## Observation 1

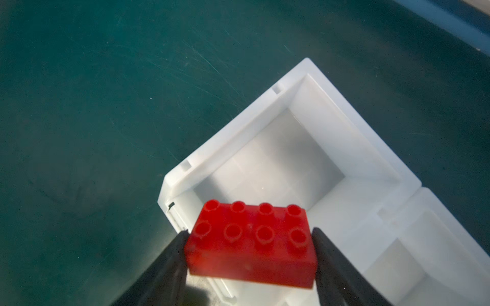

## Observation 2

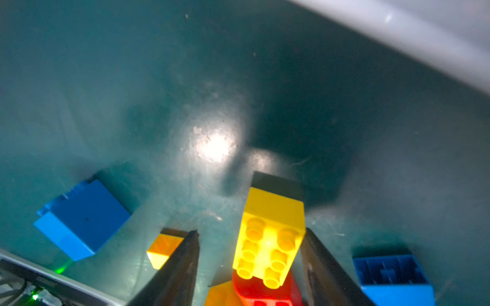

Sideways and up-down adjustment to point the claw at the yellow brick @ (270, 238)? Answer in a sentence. Jog 1.3 centimeters to the right and 1.1 centimeters up.
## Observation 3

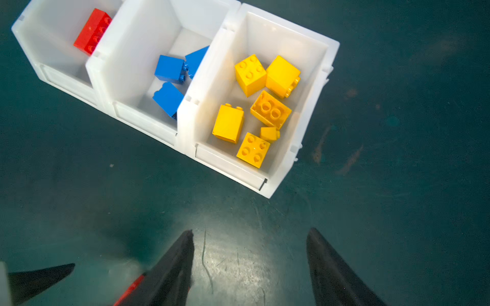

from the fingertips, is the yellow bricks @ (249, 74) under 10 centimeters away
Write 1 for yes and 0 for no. 0
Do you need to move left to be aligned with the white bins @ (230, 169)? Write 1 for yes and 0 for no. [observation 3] 1
